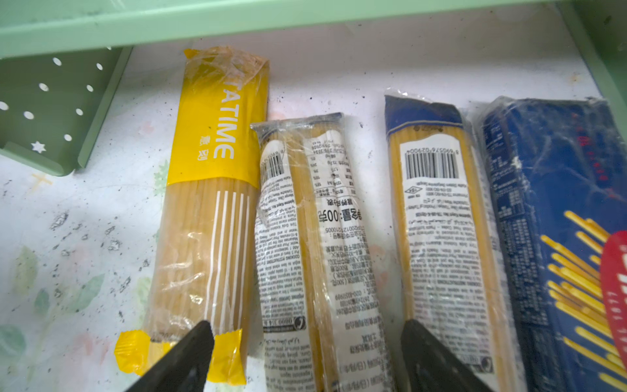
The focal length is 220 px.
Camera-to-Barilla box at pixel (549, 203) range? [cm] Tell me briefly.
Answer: 13 cm.
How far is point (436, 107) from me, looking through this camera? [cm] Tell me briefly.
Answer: Approximately 16 cm.
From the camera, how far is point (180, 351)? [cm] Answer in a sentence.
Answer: Its depth is about 7 cm.
